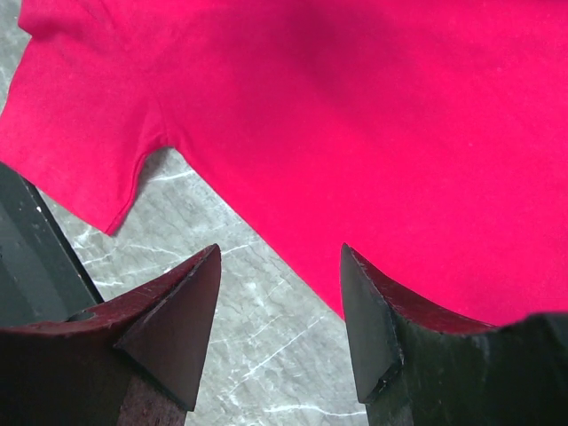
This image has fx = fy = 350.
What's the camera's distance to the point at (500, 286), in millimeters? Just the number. 256
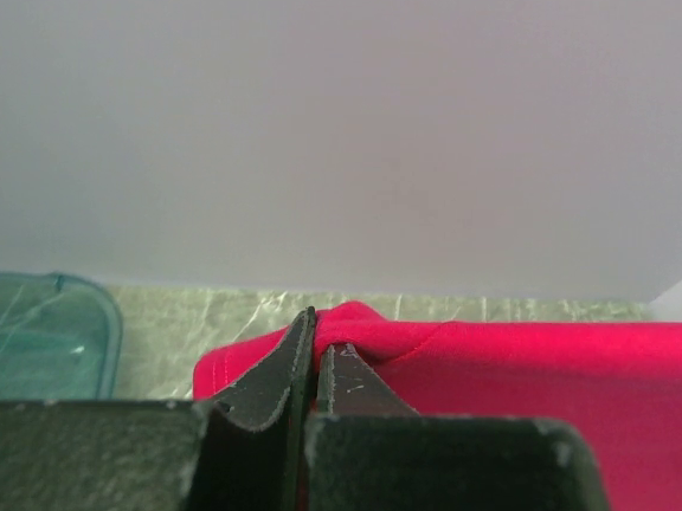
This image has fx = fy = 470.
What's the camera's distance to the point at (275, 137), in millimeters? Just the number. 465
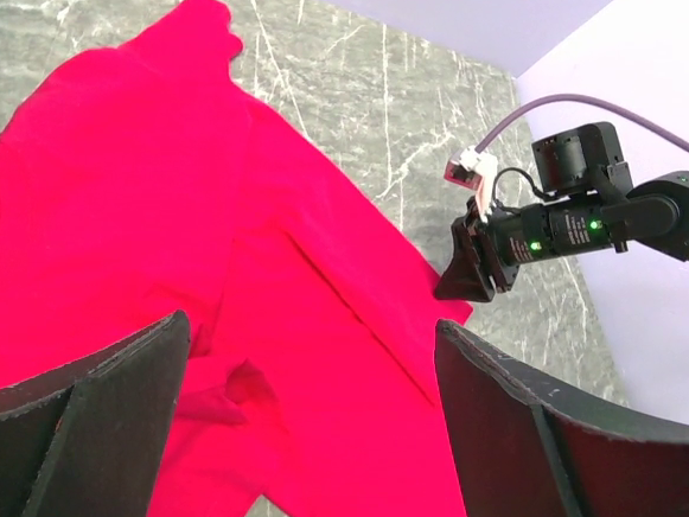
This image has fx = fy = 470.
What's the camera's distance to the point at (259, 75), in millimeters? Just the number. 562
